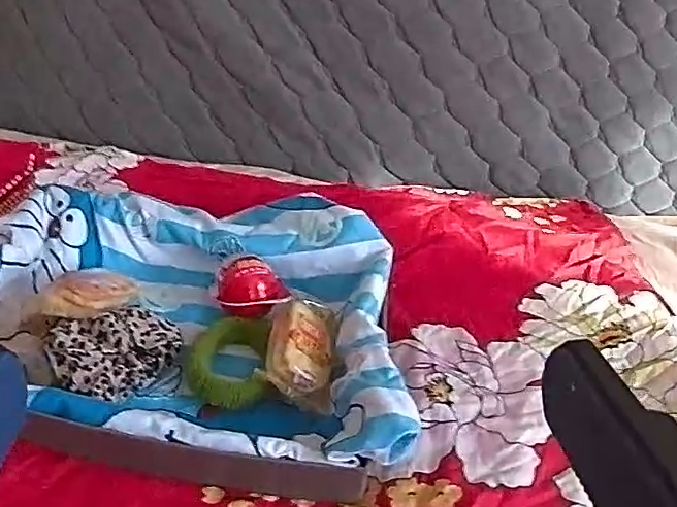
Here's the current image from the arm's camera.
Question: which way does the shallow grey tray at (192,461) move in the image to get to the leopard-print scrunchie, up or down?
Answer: up

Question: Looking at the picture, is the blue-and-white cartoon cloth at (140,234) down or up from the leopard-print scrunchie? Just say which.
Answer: up

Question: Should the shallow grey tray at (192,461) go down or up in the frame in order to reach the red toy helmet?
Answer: up

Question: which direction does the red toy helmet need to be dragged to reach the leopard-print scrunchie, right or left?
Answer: left

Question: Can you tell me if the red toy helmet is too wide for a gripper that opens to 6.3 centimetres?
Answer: no

